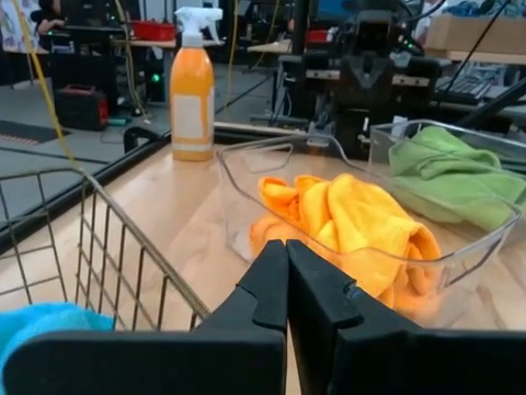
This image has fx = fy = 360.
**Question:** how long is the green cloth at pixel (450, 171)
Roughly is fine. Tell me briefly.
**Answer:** Approximately 18 cm.

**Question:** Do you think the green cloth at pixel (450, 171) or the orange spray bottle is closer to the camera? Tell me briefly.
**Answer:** It looks like the green cloth is nearer.

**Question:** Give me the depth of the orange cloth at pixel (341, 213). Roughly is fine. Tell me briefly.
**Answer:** 32 cm, roughly.

